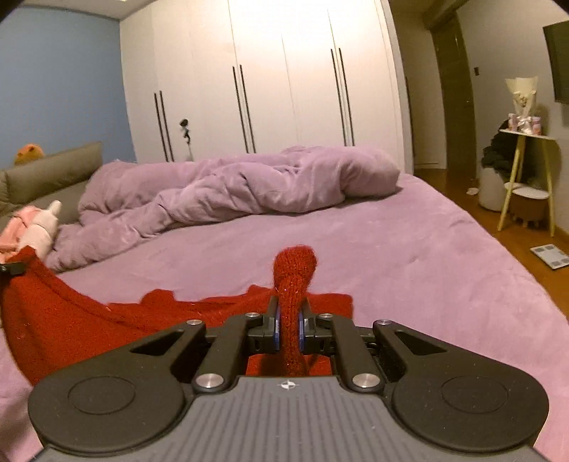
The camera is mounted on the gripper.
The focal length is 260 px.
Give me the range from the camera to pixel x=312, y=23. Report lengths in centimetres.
Maybe 151.2 centimetres.

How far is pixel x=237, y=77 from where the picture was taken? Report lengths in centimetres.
Somewhere near 178.7 centimetres.

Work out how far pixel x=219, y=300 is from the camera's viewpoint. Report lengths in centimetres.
The depth is 42.3 centimetres.

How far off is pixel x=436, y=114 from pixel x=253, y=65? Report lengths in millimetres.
Best guess: 2533 millimetres.

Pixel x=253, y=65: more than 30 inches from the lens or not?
Yes.

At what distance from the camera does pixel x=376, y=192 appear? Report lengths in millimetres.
Roughly 816 millimetres from the viewpoint.

